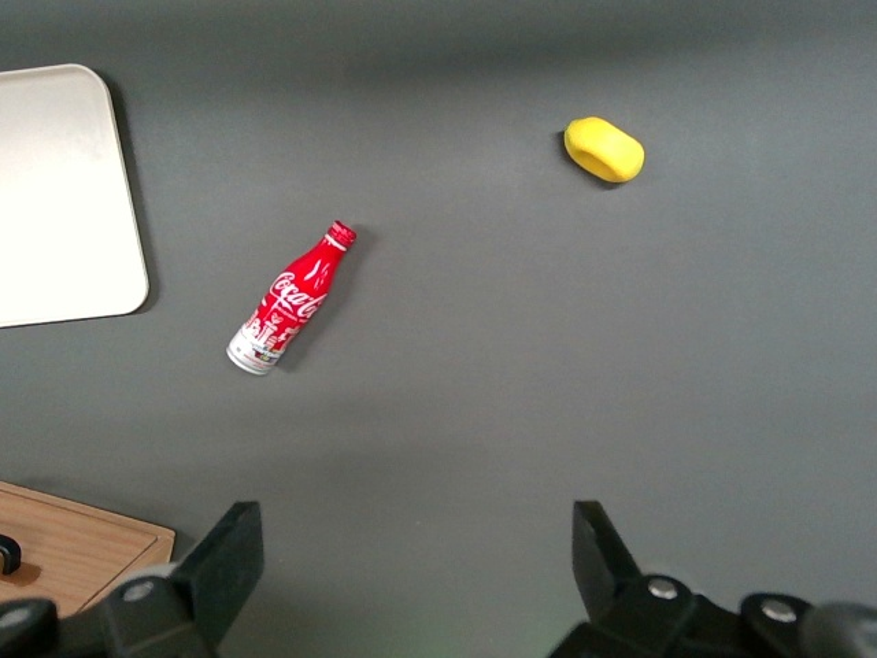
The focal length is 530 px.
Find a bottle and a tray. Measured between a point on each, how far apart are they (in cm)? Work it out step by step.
Bottle: at (291, 300), depth ≈ 54.6 cm
Tray: at (62, 192), depth ≈ 58.1 cm
Gap across the image ≈ 29.3 cm
Depth gap = 58.1 - 54.6 = 3.5 cm
Total distance = √(gap across the image² + depth gap²) = √(29.3² + 3.5²) = 29.5 cm
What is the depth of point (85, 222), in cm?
58.6
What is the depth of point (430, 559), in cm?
64.4
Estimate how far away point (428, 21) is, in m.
0.549
